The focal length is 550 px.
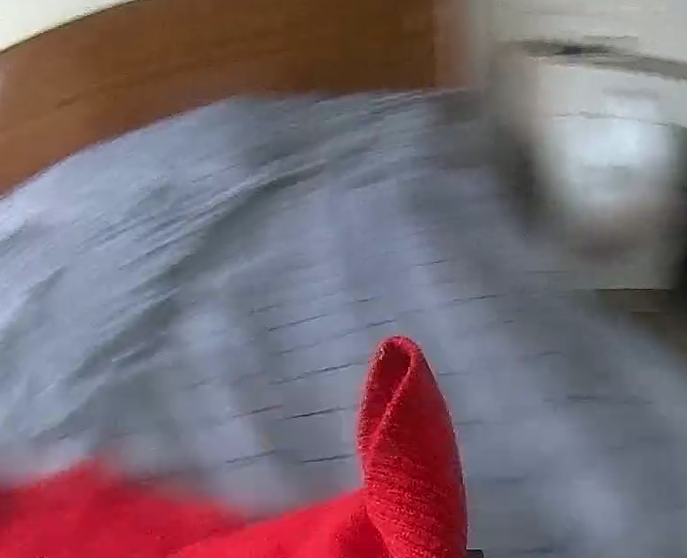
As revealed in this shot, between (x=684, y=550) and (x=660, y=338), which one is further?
(x=660, y=338)

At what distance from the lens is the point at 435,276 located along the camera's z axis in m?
0.531

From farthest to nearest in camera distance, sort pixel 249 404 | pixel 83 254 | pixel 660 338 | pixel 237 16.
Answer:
pixel 237 16 → pixel 660 338 → pixel 83 254 → pixel 249 404

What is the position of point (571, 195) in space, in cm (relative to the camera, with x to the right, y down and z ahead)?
(59.1, -24.6, 137.2)

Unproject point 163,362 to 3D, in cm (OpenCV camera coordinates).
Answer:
(-16.2, 6.7, 47.0)

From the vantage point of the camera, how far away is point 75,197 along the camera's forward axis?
4.076 feet

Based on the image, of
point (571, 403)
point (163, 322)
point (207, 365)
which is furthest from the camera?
point (163, 322)

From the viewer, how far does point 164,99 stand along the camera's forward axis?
1568 mm

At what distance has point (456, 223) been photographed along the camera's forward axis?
69.1cm

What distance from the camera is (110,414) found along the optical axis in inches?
15.65

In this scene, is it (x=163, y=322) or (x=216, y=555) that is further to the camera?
(x=163, y=322)

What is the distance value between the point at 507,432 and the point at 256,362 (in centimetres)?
21.9

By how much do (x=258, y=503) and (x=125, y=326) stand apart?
1.039 ft

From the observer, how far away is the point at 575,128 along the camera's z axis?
1.313 metres

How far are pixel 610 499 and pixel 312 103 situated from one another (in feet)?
4.367

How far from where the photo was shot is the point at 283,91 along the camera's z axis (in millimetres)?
1575

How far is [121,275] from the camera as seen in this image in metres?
0.725

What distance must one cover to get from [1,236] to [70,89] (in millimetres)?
656

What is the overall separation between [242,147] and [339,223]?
56.8cm

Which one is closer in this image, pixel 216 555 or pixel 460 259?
pixel 216 555

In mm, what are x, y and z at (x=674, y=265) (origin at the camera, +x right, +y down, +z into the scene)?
(969, -91, 1435)

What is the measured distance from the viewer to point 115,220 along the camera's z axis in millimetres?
1050

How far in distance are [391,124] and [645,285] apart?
86.8 centimetres
